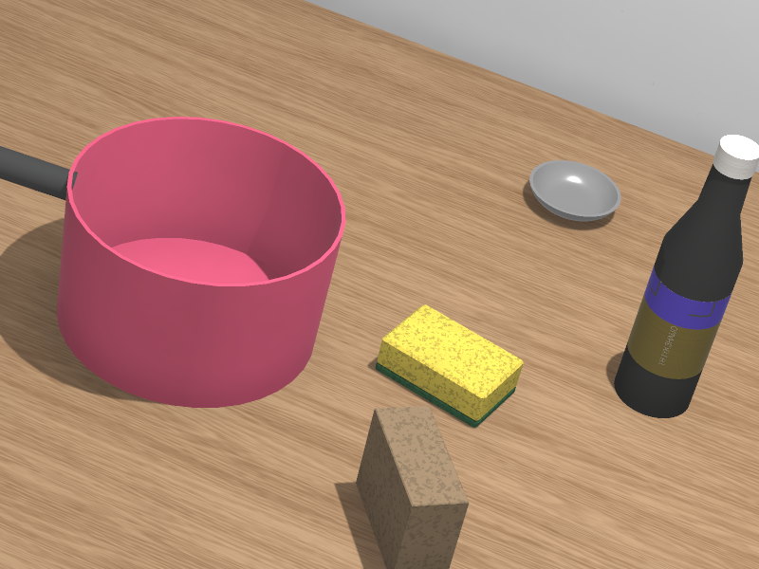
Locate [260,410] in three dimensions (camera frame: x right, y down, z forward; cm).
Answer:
(-8.5, 9.0, 146.9)

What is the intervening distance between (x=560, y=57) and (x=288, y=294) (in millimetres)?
535

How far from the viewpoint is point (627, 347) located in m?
1.542

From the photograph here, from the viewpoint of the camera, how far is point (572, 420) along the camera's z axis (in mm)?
1525

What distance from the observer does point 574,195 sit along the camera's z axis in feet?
5.741

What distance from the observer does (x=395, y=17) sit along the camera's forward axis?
1.898 metres

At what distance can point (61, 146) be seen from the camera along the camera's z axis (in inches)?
65.84

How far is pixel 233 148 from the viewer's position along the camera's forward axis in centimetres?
155.0

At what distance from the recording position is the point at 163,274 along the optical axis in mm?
1384

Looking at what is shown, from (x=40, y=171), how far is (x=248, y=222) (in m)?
0.198

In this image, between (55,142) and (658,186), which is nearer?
(55,142)

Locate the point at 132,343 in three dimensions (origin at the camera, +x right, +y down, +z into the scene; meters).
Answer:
(-0.172, 0.041, 1.428)

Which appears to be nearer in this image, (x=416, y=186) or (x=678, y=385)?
(x=678, y=385)

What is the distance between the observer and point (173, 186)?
1568mm

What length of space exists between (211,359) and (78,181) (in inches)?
6.70

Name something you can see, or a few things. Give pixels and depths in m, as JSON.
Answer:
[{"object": "bowl", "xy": [574, 190], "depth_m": 1.757}, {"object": "sponge", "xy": [449, 365], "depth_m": 1.498}]

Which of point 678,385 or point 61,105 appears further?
point 61,105

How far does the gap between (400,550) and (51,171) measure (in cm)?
37.0
